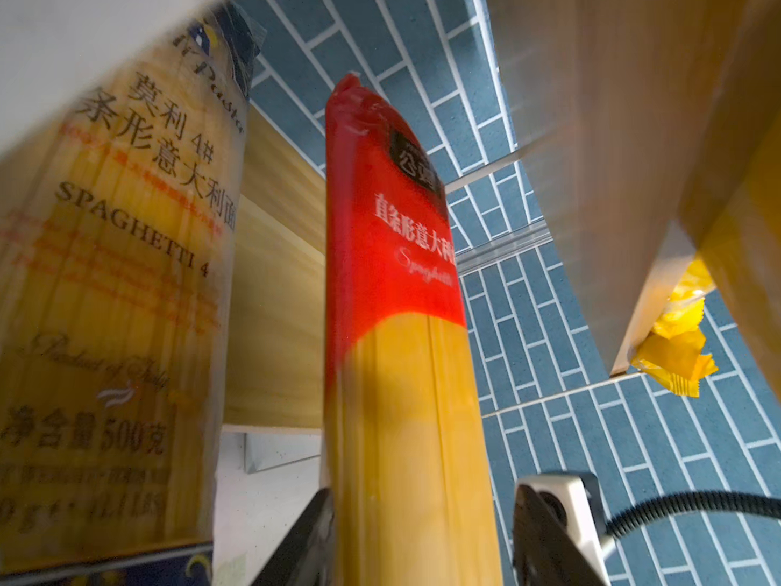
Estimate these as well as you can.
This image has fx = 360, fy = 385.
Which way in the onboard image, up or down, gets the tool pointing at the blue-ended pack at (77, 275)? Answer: up
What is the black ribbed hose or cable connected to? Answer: A white and dark fixture
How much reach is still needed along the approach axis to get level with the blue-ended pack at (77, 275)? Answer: 2.6 cm
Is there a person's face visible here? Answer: No, there isn't.
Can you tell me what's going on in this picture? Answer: A gripper is reaching around a red-topped pack of spaghetti, with another pasta pack to its left and blue tiles behind.
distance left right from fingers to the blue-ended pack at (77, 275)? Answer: left 8.9 cm
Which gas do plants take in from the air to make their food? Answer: Carbon dioxide
